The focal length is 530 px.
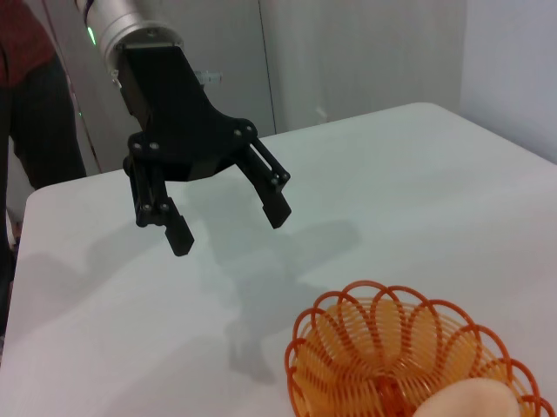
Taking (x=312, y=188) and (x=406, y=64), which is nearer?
(x=312, y=188)

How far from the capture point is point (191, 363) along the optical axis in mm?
409

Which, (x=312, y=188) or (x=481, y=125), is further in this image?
(x=481, y=125)

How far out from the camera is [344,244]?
530 mm

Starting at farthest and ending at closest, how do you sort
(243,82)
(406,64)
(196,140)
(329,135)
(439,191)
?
(243,82) → (406,64) → (329,135) → (439,191) → (196,140)

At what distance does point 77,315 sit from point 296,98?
1361 millimetres

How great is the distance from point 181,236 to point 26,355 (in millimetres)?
223

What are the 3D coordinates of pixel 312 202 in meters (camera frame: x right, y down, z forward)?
(0.033, -0.008, 0.604)

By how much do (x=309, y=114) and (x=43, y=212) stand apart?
3.644 ft

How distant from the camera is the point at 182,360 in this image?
41.1 cm

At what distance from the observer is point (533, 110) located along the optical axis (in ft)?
2.305

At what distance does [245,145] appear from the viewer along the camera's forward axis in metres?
0.330

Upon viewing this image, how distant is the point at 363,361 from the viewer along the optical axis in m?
0.361

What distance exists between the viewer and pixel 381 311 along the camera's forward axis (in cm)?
37.1

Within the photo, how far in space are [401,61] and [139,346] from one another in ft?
2.565

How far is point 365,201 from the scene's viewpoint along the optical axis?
59.6cm

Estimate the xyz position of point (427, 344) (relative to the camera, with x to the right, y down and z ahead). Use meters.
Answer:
(0.096, 0.090, 0.356)

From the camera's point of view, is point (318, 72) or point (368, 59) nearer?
point (368, 59)

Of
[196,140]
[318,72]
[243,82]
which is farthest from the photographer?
[243,82]

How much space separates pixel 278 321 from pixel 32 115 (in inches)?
38.03

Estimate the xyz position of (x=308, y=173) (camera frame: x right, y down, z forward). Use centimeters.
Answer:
(3.0, -4.6, 66.5)

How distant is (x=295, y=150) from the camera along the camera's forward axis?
2.383 feet

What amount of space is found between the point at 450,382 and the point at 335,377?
73 millimetres
